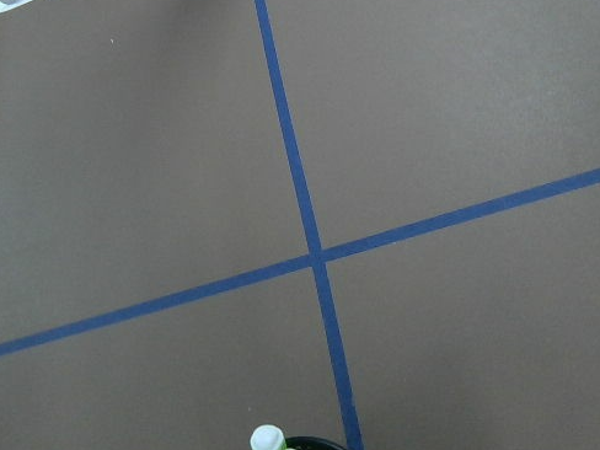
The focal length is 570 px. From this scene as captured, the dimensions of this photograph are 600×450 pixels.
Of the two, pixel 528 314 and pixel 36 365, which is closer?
pixel 528 314

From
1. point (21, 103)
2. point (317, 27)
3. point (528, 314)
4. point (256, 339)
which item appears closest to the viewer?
point (528, 314)

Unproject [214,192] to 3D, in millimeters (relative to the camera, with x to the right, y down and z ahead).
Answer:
(-71, -27, 472)

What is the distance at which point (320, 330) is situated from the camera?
40.2cm

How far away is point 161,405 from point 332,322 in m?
0.137

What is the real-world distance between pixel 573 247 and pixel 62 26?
0.553 meters

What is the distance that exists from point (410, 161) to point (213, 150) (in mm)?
170

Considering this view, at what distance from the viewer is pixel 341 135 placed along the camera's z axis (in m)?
0.456

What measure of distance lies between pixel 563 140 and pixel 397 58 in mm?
149

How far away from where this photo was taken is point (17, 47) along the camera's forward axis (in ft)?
2.037

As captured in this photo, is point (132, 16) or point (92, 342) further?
point (132, 16)

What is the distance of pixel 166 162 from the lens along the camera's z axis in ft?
1.635

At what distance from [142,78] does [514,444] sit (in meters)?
0.442

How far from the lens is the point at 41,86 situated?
585mm

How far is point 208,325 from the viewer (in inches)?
16.87

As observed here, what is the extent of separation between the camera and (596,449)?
0.328m

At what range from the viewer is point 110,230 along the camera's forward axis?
19.23 inches

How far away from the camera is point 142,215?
48.4 centimetres

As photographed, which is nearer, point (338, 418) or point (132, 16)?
point (338, 418)

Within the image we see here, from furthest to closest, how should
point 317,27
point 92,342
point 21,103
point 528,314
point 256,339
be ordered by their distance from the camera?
1. point 21,103
2. point 317,27
3. point 92,342
4. point 256,339
5. point 528,314

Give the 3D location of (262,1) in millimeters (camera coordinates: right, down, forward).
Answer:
(-36, -216, 539)

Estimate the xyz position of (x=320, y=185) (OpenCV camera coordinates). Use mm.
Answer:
(16, -31, 445)

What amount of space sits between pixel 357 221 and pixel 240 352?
0.127m
